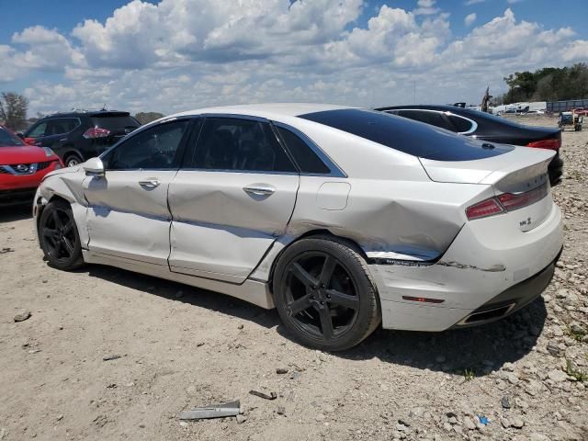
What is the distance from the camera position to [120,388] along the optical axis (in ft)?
9.69

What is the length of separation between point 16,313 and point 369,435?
10.3 feet

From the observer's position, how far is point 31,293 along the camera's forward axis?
14.7 feet

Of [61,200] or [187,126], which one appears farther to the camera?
[61,200]

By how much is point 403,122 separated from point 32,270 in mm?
4045

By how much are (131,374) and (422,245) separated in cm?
197

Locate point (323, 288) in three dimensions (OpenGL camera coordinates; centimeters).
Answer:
(19, -44, -313)

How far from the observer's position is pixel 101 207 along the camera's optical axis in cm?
452

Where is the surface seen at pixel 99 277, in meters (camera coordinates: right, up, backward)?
(-1.92, -0.57, -4.82)

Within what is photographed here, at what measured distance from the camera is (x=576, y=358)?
3.01m

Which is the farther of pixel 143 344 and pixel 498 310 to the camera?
pixel 143 344

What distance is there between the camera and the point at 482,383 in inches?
111

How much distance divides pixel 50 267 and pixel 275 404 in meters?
3.50

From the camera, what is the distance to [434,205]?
8.83ft

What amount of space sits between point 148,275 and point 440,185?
2942 millimetres

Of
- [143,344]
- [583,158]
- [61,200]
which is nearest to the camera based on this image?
[143,344]

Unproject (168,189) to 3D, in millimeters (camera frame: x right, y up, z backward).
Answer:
(-1002, 246, -3900)

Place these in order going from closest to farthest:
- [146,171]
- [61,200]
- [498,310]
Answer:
[498,310] → [146,171] → [61,200]

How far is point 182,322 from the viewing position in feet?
12.5

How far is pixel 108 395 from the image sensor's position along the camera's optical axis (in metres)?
2.89

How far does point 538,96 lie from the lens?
242ft

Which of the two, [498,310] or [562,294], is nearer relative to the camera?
[498,310]

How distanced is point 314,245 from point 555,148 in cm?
404
